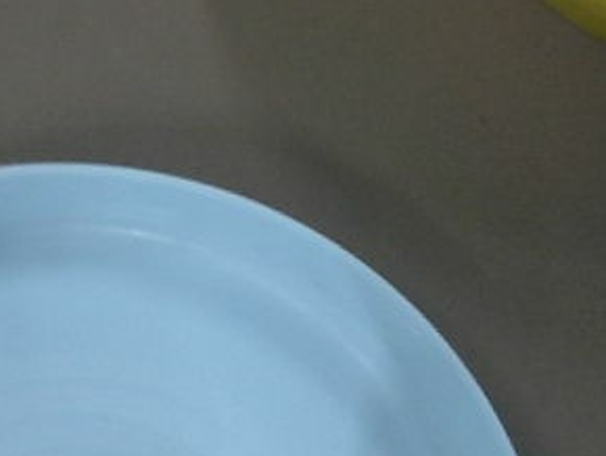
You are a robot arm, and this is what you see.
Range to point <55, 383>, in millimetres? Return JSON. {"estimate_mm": 193}
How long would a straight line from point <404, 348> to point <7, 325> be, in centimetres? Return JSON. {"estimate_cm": 8}
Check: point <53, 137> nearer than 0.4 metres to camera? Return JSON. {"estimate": true}
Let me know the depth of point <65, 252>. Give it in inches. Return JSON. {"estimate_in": 8}
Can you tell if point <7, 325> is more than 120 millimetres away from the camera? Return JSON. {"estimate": true}
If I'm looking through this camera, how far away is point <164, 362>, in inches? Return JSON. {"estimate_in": 8}
